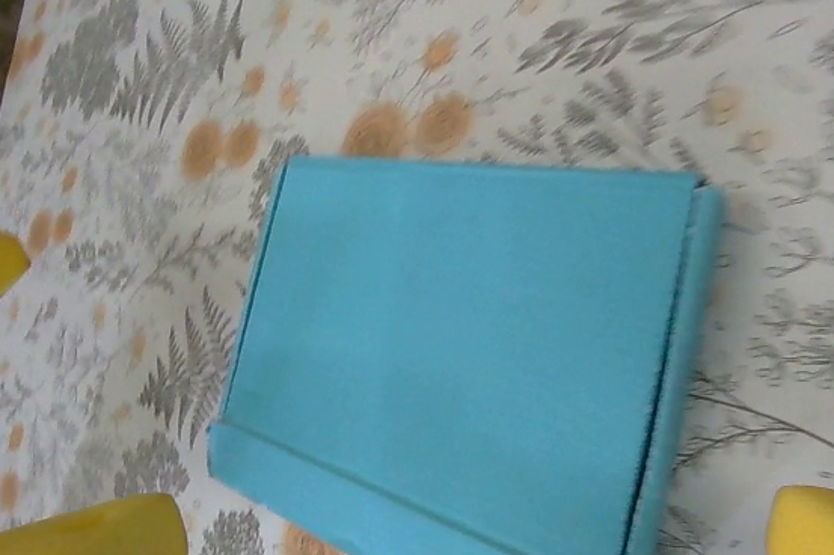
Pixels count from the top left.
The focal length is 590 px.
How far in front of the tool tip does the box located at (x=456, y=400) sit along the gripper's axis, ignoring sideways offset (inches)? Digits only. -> 4.1
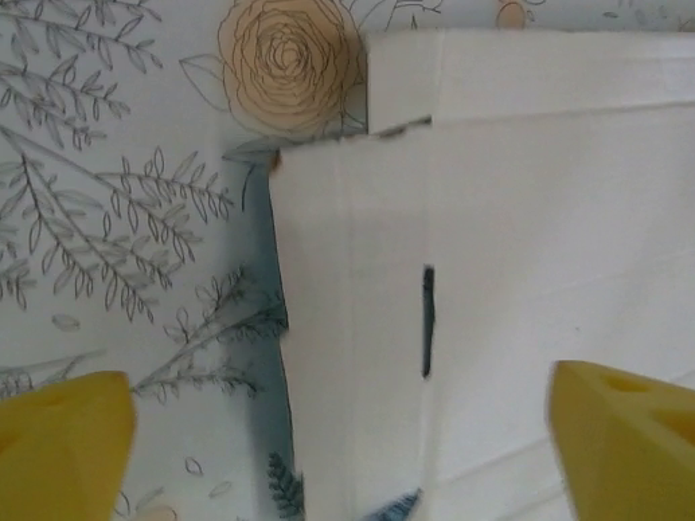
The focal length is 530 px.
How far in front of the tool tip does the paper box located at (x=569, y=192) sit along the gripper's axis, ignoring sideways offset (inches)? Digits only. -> 3.8
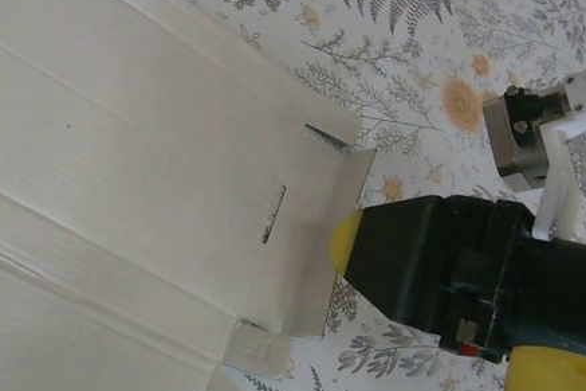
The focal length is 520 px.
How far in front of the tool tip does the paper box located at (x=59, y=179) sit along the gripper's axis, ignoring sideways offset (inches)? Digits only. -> 6.4
